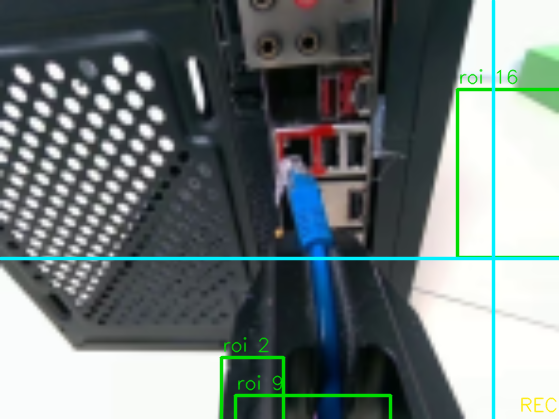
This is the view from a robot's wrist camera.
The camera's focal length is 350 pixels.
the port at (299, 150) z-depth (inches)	4.6
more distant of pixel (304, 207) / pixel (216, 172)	pixel (216, 172)
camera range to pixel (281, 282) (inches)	2.6
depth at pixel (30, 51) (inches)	3.9
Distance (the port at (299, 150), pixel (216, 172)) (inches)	1.2
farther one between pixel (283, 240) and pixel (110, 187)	pixel (110, 187)
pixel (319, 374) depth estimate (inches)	2.4
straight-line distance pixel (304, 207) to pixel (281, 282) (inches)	1.2
